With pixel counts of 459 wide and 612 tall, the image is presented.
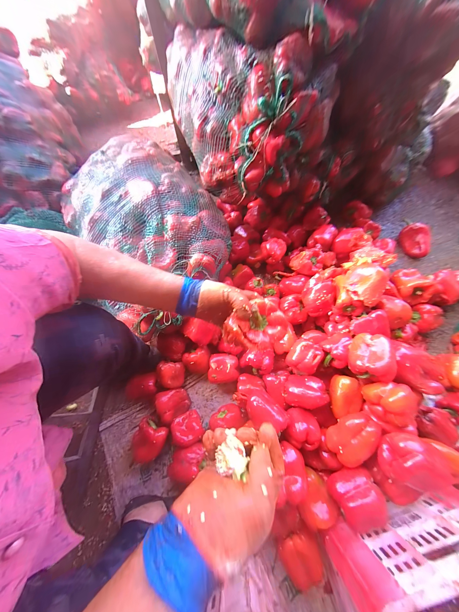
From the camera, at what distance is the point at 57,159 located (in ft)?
2.68

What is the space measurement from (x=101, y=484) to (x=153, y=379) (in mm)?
327

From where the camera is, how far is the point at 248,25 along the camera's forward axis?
1.550 ft

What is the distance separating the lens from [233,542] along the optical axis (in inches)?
6.67

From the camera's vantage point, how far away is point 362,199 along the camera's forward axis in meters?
0.87

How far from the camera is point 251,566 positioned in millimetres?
394

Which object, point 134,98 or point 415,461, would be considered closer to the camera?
point 415,461

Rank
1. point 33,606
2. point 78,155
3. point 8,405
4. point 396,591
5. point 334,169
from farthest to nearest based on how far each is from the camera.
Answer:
1. point 78,155
2. point 334,169
3. point 396,591
4. point 33,606
5. point 8,405

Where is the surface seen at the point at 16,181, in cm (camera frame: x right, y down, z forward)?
(-77.1, -44.9, 72.6)

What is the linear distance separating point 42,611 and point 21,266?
0.38m

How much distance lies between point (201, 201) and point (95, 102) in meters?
1.18

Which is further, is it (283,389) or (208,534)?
(283,389)

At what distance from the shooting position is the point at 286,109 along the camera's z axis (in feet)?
1.61

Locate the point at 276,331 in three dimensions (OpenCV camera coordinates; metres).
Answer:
(0.082, 0.045, 0.355)

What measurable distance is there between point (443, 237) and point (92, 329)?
129.0 centimetres

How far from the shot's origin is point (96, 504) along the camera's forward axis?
57.1cm

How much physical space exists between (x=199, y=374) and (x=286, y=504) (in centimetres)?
38.3

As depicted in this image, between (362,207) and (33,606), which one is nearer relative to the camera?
(33,606)

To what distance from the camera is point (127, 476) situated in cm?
59.1

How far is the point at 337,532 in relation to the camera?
440 mm

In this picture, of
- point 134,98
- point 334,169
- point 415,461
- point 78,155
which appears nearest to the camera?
point 415,461

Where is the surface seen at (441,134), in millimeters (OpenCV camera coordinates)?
(948, -769, 899)

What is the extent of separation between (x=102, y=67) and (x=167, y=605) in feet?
6.13
